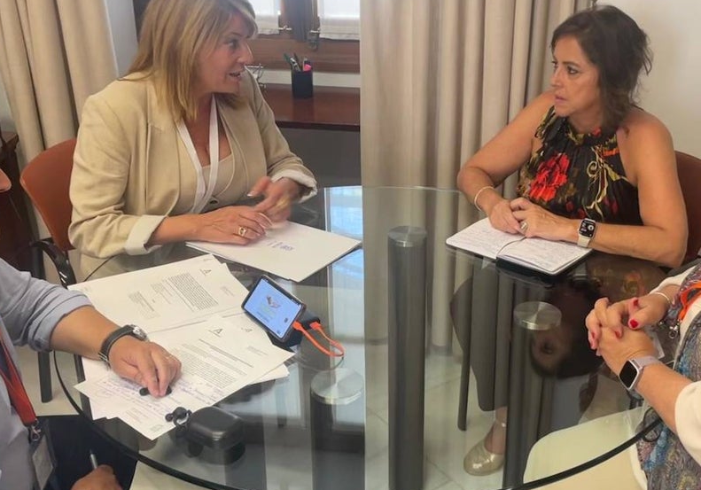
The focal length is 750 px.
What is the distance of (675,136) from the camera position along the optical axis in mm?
2234

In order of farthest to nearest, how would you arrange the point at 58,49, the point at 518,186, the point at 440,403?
the point at 58,49 → the point at 518,186 → the point at 440,403

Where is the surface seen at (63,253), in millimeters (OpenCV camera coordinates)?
(-755, 22, 2034)

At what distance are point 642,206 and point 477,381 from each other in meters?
0.65

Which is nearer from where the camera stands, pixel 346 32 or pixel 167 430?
pixel 167 430

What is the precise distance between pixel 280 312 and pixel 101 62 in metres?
1.50

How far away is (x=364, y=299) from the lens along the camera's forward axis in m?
1.69

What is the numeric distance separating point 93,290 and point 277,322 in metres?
0.45

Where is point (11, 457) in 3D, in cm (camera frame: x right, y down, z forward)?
(-53, 33, 123)

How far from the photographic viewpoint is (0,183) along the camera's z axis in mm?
1205

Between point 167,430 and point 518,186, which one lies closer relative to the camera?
point 167,430

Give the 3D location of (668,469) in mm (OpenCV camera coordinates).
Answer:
(535, 377, 1251)

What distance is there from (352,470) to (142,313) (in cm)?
55

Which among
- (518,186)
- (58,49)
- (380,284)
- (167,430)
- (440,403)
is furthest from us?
(58,49)

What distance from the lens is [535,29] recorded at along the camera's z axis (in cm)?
218

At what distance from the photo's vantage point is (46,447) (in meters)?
1.41

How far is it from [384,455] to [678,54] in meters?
1.54

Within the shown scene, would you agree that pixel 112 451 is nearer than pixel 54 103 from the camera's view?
Yes

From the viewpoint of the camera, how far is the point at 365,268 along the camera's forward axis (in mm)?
1808

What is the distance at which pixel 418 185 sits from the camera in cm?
249

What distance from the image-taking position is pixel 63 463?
5.00 feet

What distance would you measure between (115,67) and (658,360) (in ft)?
6.62

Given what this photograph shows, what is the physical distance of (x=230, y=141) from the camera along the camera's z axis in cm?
204
